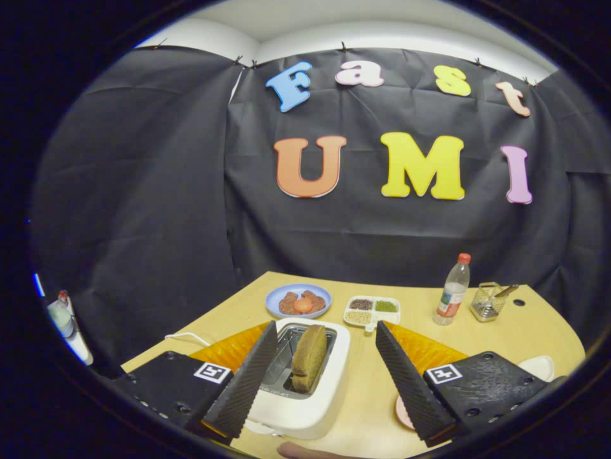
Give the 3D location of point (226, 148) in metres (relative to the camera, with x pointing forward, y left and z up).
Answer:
(0.856, 0.388, 0.438)

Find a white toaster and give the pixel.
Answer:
[311, 395]

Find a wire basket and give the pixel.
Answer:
[489,300]

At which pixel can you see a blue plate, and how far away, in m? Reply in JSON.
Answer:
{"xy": [298, 300], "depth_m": 0.571}

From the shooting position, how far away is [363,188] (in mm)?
803

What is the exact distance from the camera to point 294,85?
0.810 m

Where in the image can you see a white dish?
(538, 366)

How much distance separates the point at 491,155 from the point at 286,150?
3.153 ft

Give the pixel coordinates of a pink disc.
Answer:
[401, 411]

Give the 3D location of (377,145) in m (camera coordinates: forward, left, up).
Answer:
(0.758, -0.291, 0.408)

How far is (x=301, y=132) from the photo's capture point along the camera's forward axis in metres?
0.847

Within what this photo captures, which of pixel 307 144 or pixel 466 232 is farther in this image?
pixel 307 144

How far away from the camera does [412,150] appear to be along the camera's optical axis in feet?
2.334

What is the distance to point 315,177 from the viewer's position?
856mm

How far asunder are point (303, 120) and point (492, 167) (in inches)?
35.94

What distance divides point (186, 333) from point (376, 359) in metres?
0.444

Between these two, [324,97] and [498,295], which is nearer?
[498,295]

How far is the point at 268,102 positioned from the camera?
0.856 metres

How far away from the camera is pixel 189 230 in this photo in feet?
2.374

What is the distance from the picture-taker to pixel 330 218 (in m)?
0.854

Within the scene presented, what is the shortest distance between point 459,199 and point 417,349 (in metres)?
0.853

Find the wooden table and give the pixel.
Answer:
[494,338]
